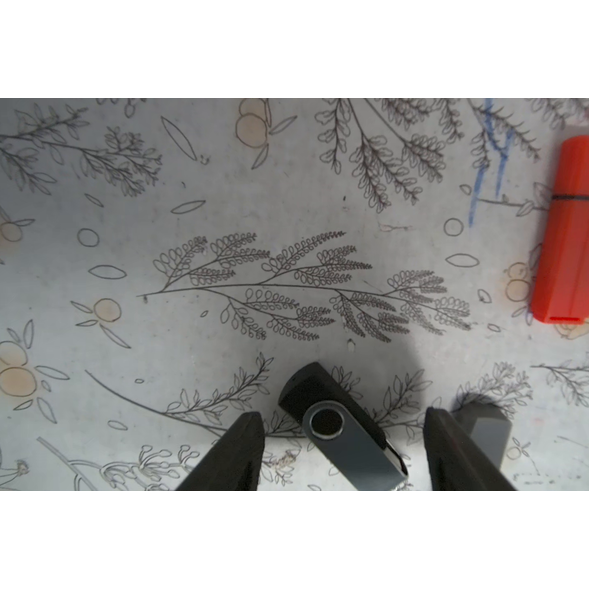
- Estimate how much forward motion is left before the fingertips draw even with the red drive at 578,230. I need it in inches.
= 0.7
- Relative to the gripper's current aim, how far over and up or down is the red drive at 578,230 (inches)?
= right by 3.0, up by 2.3
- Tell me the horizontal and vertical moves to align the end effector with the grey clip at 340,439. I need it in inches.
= right by 0.1, down by 0.1
